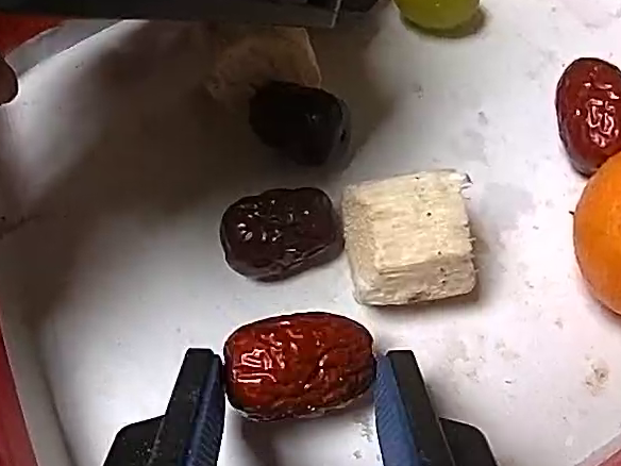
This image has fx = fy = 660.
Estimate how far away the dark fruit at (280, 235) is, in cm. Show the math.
Actual span ≈ 1.9 cm
Edges: (267, 190), (292, 273)
Span in pixels = sqrt((292 - 267)^2 + (273 - 190)^2) = 87 px
Distance from the camera = focal length * actual span / span in pixels = 660 * 1.9 / 87 = 14.4 cm
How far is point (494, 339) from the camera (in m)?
0.14
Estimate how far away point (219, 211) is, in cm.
16.6
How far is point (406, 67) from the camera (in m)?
0.18
